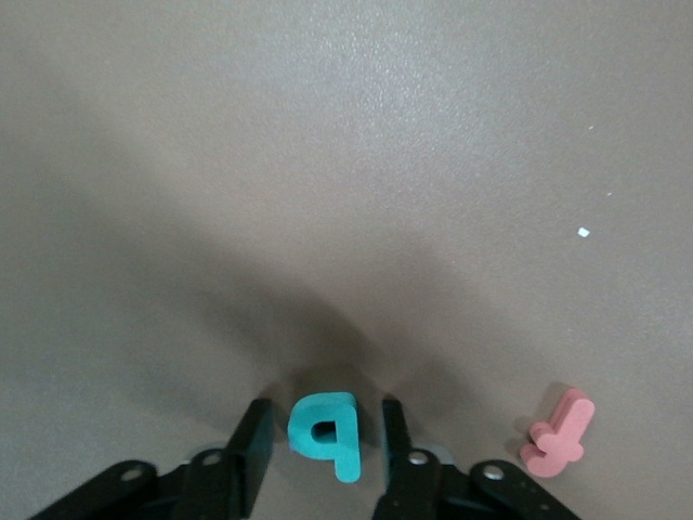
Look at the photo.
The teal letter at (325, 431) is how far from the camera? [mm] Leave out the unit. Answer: 147
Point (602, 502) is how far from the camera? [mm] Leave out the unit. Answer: 157
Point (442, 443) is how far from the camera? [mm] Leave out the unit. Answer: 154
